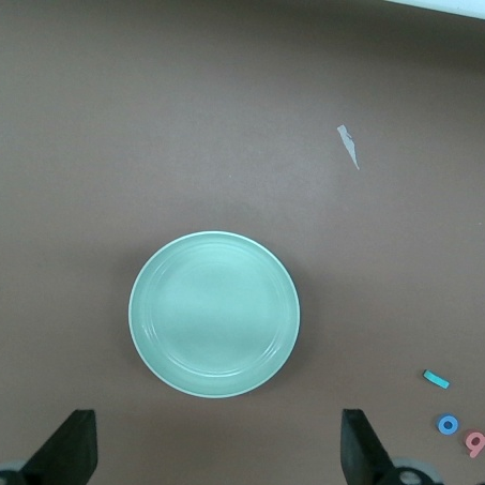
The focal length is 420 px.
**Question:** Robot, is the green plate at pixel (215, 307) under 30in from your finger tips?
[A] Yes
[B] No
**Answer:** A

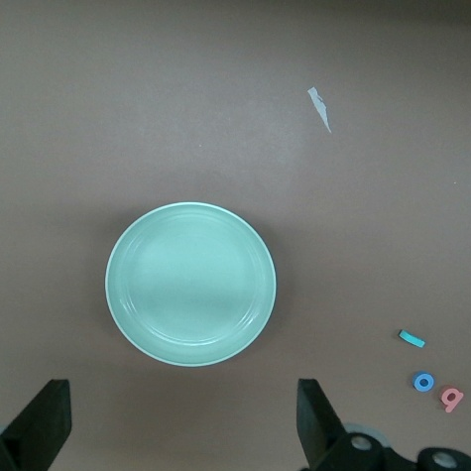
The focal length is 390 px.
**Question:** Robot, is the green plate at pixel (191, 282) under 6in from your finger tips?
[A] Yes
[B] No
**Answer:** B

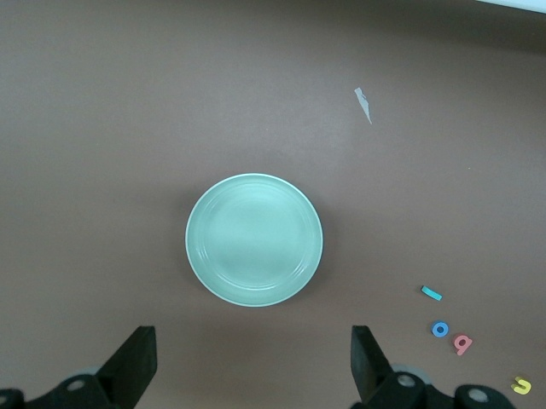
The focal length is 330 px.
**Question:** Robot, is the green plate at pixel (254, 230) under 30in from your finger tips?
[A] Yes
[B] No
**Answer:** A

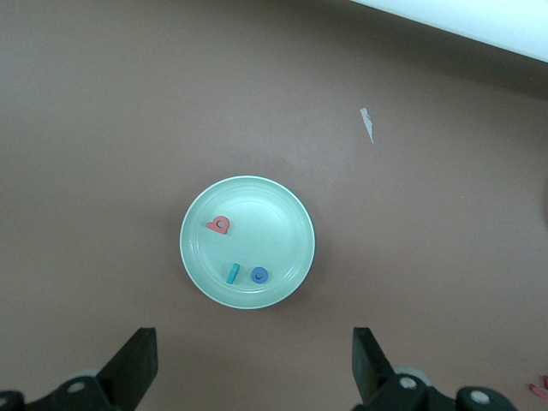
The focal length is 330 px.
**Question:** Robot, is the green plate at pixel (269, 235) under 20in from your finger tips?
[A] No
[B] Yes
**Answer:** B

